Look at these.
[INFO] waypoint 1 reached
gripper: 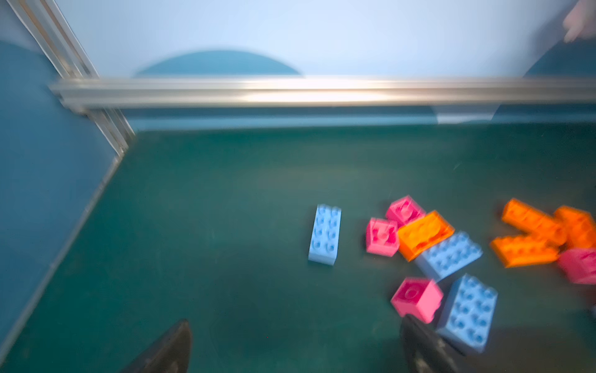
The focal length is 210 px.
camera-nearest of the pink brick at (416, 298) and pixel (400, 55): The pink brick at (416, 298)
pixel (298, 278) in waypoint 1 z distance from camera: 0.24 m
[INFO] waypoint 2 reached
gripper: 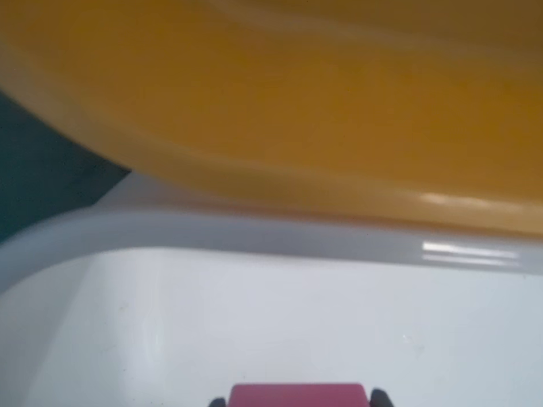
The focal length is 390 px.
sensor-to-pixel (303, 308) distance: 0.15 m
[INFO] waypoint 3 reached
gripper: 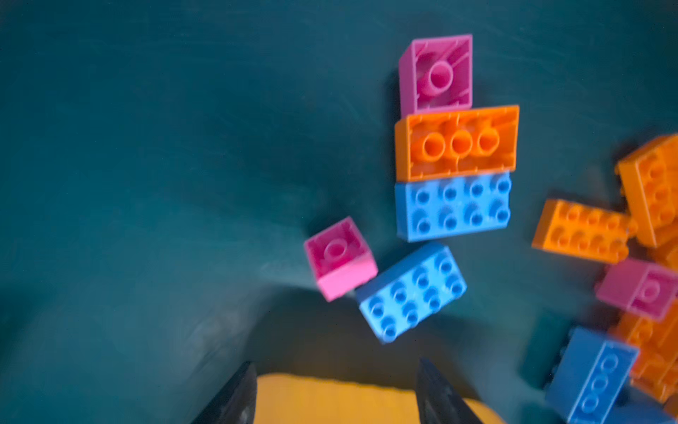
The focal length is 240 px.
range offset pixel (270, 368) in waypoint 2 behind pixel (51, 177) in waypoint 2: 0.03 m
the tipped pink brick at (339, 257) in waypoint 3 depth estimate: 0.13 m
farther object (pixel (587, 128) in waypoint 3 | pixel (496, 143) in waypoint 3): Pixel (587, 128) in waypoint 3
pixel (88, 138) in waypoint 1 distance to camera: 0.34 m
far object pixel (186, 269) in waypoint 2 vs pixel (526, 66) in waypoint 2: Pixel (186, 269) in waypoint 2
